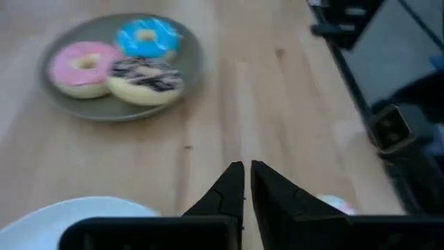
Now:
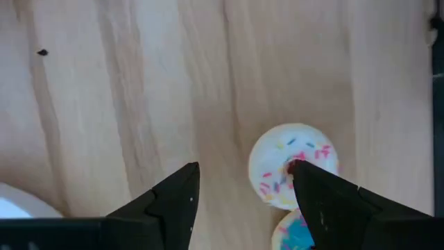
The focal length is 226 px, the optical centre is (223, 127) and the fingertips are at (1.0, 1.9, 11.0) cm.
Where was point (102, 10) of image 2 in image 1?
[222, 135]
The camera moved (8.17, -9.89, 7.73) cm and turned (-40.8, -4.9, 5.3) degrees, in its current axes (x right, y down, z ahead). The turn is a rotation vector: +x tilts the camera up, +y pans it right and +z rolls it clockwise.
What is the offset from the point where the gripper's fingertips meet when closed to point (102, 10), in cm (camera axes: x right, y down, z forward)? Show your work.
In image 1: (222, 135)
Lens distortion: small
Corrected for the turn = (222, 135) rotated by (40.8, 4.9, -5.3) degrees = (236, -56)
Disparity in x = 236 − 102 = 134 px
Pixels from centre = 236 − 223 = 13 px
Depth = (focal length × move right − pixels from centre × move ahead) / disparity = (226 × 8.17 − 13 × 7.73) / 134 = (1846.42 − 100.49) / 134 = 1745.93 / 134 = 13.0 cm
Right of the camera ≈ -7.1 cm
Down from the camera ≈ -6.8 cm
Offset = (right, down, depth) − fingertips = (-7.1, -6.8, 13.0) − (1.0, 1.9, 11.0) = (-8.1, -8.7, 2.0) cm
Would the fingertips close on that exact spot? no
